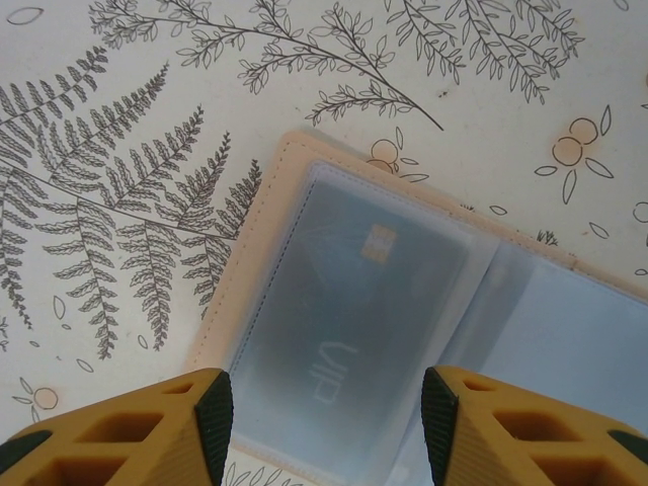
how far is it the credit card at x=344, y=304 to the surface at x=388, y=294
approx. 1.4 centimeters
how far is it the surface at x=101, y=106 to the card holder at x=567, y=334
approx. 16.9 centimeters
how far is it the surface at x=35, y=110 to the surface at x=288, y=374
approx. 12.4 centimeters
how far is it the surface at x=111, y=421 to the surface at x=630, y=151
approx. 15.9 centimeters
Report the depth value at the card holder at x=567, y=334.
approx. 12.3 centimeters
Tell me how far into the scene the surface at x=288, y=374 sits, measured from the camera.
approx. 13.1 centimeters
